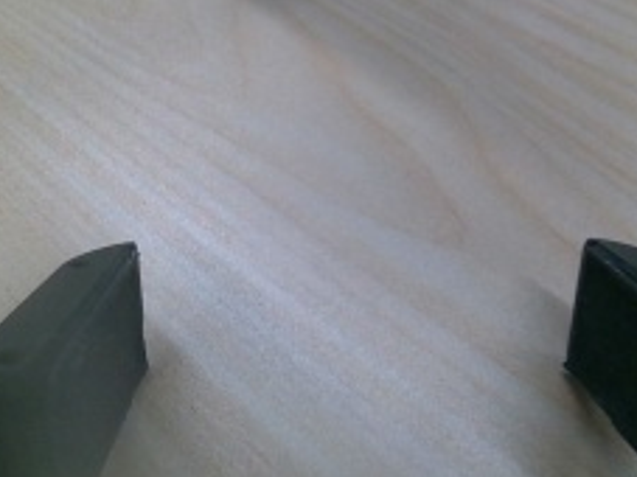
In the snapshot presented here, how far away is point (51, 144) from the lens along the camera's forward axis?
0.13 metres

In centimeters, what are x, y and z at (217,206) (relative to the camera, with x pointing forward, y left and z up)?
(12.0, 2.0, 0.6)

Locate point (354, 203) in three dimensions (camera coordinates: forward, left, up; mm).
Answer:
(120, -7, 7)

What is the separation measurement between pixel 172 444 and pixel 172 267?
32 mm

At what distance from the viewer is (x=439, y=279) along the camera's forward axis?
11.2 cm

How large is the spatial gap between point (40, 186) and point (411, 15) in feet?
0.30

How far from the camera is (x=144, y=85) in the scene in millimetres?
136

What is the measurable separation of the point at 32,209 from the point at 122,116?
0.03 metres

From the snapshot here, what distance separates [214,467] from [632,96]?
11.3cm

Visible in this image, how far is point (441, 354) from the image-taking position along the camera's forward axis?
0.11m

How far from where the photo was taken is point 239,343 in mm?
107

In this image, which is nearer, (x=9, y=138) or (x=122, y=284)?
(x=122, y=284)

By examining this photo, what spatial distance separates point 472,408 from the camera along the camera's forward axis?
10.2 cm

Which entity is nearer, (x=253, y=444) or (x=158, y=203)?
(x=253, y=444)

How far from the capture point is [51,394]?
63 mm

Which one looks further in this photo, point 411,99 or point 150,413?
point 411,99

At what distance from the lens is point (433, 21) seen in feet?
0.47

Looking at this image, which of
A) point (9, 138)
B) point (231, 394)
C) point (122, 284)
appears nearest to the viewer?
point (122, 284)

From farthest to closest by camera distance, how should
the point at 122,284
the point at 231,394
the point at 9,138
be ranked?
the point at 9,138 → the point at 231,394 → the point at 122,284

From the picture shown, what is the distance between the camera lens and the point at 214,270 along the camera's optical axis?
11.4 centimetres

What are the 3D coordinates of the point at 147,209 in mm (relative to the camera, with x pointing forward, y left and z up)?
(120, 34, 6)

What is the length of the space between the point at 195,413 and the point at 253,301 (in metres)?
0.02
